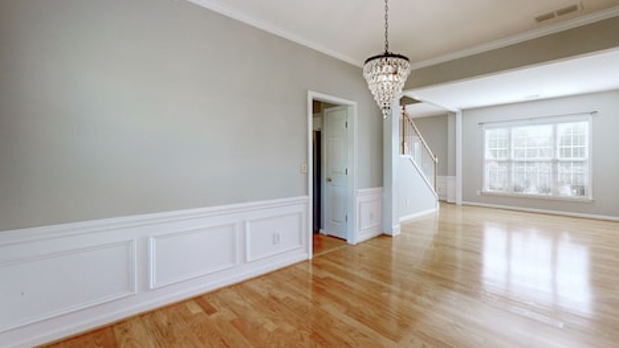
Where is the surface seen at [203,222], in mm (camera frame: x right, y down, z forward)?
(-996, 472, 2984)

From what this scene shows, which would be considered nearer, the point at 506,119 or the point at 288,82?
the point at 288,82

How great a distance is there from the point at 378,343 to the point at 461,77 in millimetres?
3516

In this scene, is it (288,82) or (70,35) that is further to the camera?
(288,82)

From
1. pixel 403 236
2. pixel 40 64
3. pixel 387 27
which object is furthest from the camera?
pixel 403 236

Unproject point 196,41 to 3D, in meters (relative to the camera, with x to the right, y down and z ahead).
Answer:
(-1.05, -1.29, 2.84)

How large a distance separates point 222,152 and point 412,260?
2.65 meters

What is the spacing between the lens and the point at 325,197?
490 cm

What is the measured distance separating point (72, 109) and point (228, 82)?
124 centimetres

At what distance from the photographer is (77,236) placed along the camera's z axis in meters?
2.43

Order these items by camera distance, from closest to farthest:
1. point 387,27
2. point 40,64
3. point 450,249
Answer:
point 40,64 → point 387,27 → point 450,249

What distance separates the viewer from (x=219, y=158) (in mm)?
3036

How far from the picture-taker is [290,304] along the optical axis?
266 cm

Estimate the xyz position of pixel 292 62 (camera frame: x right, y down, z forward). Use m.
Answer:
(-0.17, -1.40, 3.50)

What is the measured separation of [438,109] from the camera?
279 inches

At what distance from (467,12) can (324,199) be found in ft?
11.2

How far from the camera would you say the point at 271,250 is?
348 centimetres

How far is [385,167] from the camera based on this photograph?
4.68 m

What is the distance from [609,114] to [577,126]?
22.5 inches

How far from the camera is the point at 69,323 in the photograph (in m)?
2.42

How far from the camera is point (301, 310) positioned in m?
2.55

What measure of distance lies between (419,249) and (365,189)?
3.96 ft
